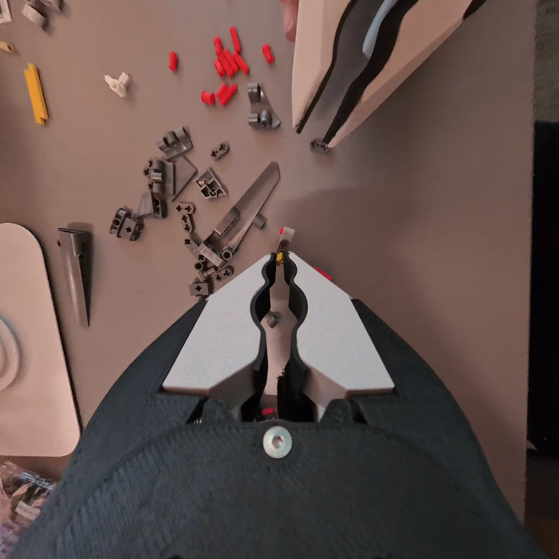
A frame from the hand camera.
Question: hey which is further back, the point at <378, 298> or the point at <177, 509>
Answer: The point at <378, 298>

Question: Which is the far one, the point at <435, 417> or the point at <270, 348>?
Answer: The point at <270, 348>

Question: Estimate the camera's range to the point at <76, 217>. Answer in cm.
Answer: 20.1 centimeters

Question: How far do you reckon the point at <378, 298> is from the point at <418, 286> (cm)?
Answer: 3.0 centimeters

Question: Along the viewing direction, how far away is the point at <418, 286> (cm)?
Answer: 17.5 centimeters

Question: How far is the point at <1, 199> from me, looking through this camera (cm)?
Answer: 20.6 centimeters

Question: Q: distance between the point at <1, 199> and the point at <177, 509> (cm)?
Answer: 30.2 centimeters

